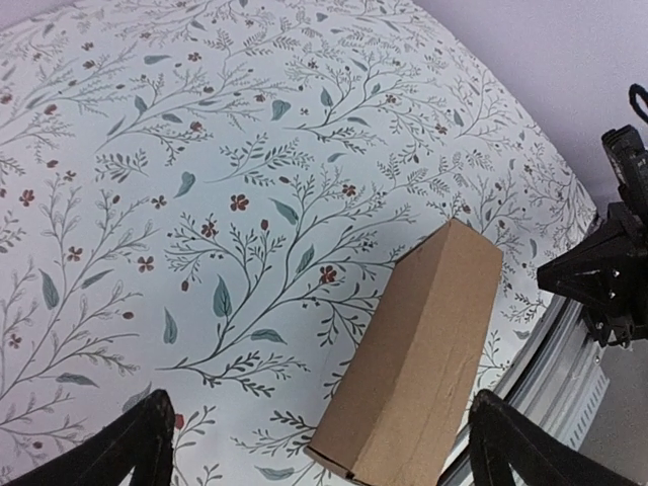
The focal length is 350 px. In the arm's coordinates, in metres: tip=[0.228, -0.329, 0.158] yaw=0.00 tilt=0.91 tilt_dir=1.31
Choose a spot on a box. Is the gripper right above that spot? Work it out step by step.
Box: at (386, 432)
Where the gripper would land: (253, 398)
Offset right in the image ≈ 0.056 m
Offset up in the image ≈ -0.016 m
Image right, in the arm's axes = (cos(yaw), sin(yaw)) = (cos(0.00), sin(0.00)) = (1.000, 0.000)
Image up, in the arm's axes = (-sin(yaw), cos(yaw)) = (0.000, 1.000)
Move = offset right * image right + offset up * image up = 0.056 * (1.000, 0.000) + (-0.016) * (0.000, 1.000) = (0.056, -0.016) m
Goal = tip + move = (0.228, -0.329) + (0.056, -0.016) = (0.284, -0.345) m
Length of the move = sqrt(0.056^2 + (-0.016)^2) = 0.058 m
Lined up (within 0.02 m)? 0.058 >= 0.02, so no
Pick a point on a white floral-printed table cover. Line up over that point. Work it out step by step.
White floral-printed table cover: at (224, 167)
Where the gripper would land: (253, 398)
Offset right in the image ≈ -0.041 m
Offset up in the image ≈ 0.190 m
Image right, in the arm's axes = (cos(yaw), sin(yaw)) = (cos(0.00), sin(0.00)) = (1.000, 0.000)
Image up, in the arm's axes = (-sin(yaw), cos(yaw)) = (0.000, 1.000)
Move = offset right * image right + offset up * image up = -0.041 * (1.000, 0.000) + 0.190 * (0.000, 1.000) = (-0.041, 0.190) m
Goal = tip + move = (0.228, -0.329) + (-0.041, 0.190) = (0.187, -0.139) m
Length of the move = sqrt((-0.041)^2 + 0.190^2) = 0.194 m
Lined up before moving (within 0.02 m)? 0.194 >= 0.02, so no
